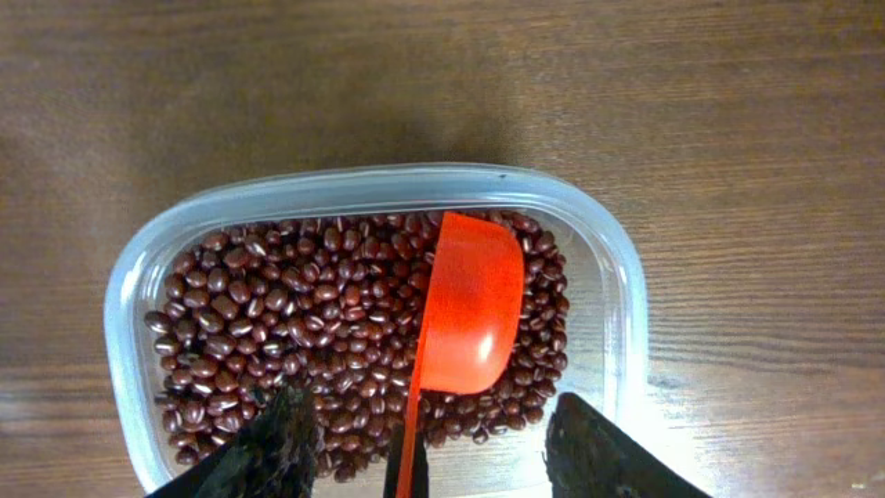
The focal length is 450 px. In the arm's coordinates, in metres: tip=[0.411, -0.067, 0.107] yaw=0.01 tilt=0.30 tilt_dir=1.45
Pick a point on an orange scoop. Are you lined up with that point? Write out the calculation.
Orange scoop: pixel (474, 295)
Spot straight below the gripper: (433, 343)
Error right in the picture ~ 0.012 m
Error up in the picture ~ 0.015 m
Picture right, in the arm's axes = (cos(yaw), sin(yaw)) = (cos(0.01), sin(0.01)) = (1.000, 0.010)
Picture up, in the arm's axes = (-sin(yaw), cos(yaw)) = (-0.010, 1.000)
Move = error right * picture right + error up * picture up = 0.012 * (1.000, 0.010) + 0.015 * (-0.010, 1.000) = (0.012, 0.015) m
New position = tip + move = (0.411, -0.067) + (0.012, 0.015) = (0.423, -0.052) m
Distance to move = sqrt(0.012**2 + 0.015**2) = 0.019 m
Lined up (within 0.02 m)? 0.019 < 0.02, so yes
